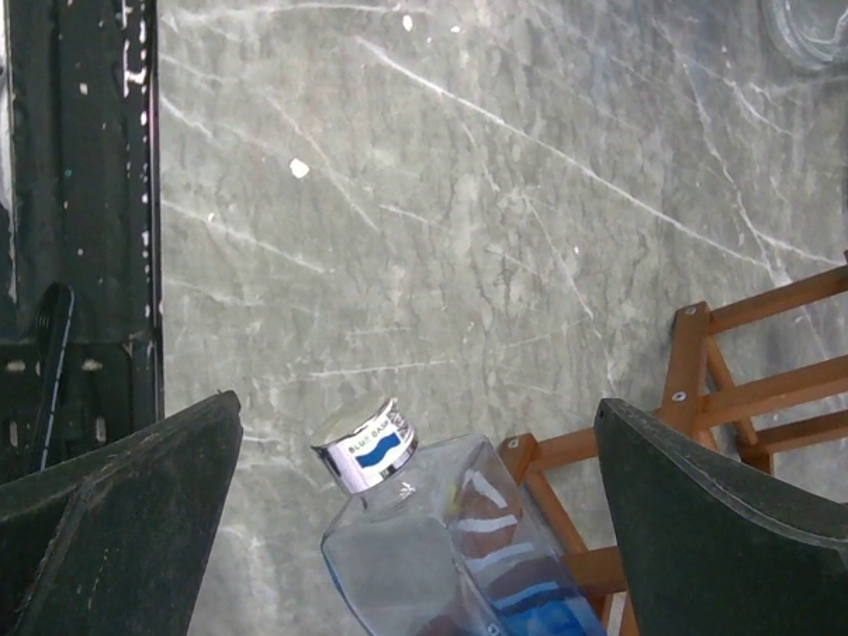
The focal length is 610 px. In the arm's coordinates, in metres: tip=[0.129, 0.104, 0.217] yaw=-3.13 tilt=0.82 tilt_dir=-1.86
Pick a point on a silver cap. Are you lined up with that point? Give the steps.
Silver cap: at (366, 439)
Spot straight below the gripper: (319, 331)
Error right in the image: about -0.001 m
Error up in the image: about -0.022 m
Image right, in the arm's axes = (cos(yaw), sin(yaw)) = (cos(-3.13), sin(-3.13)) = (-1.000, -0.012)
Image up, in the arm's axes = (-sin(yaw), cos(yaw)) = (0.012, -1.000)
Move = error right * image right + error up * image up = -0.001 * (-1.000, -0.012) + (-0.022) * (0.012, -1.000) = (0.001, 0.022) m
Target = tip + move = (0.129, 0.104) + (0.001, 0.022) = (0.130, 0.126) m
Distance to move = sqrt(0.001^2 + 0.022^2) = 0.022 m
Lined up (within 0.02 m)? 0.022 >= 0.02, so no
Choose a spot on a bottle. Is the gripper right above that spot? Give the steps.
Bottle: at (453, 580)
Spot straight below the gripper: (319, 331)
Error right in the image: about 0.026 m
Error up in the image: about -0.072 m
Image right, in the arm's axes = (cos(yaw), sin(yaw)) = (cos(-3.13), sin(-3.13)) = (-1.000, -0.012)
Image up, in the arm's axes = (-sin(yaw), cos(yaw)) = (0.012, -1.000)
Move = error right * image right + error up * image up = 0.026 * (-1.000, -0.012) + (-0.072) * (0.012, -1.000) = (-0.027, 0.072) m
Target = tip + move = (0.129, 0.104) + (-0.027, 0.072) = (0.102, 0.176) m
Distance to move = sqrt((-0.027)^2 + 0.072^2) = 0.077 m
Lined up (within 0.02 m)? 0.077 >= 0.02, so no
